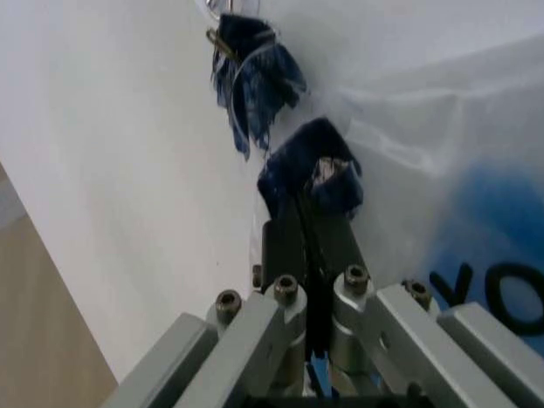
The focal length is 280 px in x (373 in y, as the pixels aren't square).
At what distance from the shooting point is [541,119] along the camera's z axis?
9.0 cm

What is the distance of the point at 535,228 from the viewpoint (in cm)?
9.7

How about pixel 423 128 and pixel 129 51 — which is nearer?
pixel 423 128

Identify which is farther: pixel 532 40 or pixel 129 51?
pixel 129 51

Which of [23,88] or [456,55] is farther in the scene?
[23,88]

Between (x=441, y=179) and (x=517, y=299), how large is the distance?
0.043 meters

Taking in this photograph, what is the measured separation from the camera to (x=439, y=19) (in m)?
0.100

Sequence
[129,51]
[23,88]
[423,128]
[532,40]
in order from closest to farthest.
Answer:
[532,40], [423,128], [129,51], [23,88]

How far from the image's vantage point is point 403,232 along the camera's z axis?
129mm

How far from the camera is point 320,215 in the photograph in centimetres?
11.9

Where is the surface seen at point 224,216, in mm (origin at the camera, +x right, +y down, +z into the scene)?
(-35, 7, 212)

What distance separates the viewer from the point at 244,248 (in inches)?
8.23

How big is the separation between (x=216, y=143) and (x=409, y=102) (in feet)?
0.399

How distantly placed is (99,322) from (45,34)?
0.464 m

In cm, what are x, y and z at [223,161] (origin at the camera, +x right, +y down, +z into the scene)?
(-3.4, -2.2, 19.4)

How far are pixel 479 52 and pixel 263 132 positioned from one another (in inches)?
3.32

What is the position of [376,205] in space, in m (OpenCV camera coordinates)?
(0.049, 0.000, 0.132)

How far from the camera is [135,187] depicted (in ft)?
0.947

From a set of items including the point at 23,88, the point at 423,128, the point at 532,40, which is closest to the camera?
the point at 532,40

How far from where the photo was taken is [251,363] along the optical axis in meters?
0.065

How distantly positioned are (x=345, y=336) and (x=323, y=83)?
84mm

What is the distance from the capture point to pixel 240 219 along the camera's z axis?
0.662 ft

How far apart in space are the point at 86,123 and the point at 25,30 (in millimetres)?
122
